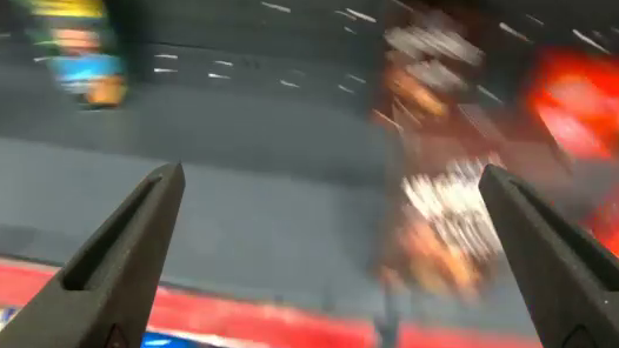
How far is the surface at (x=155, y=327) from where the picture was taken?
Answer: That's 32.5 cm.
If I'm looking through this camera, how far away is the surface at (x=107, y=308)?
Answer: About 7.3 cm from the camera.
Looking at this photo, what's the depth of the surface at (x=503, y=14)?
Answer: Looks like 43.3 cm.
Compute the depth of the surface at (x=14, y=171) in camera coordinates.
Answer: About 40.5 cm from the camera.
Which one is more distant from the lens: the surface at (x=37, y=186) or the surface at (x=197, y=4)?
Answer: The surface at (x=197, y=4) is the more distant one.
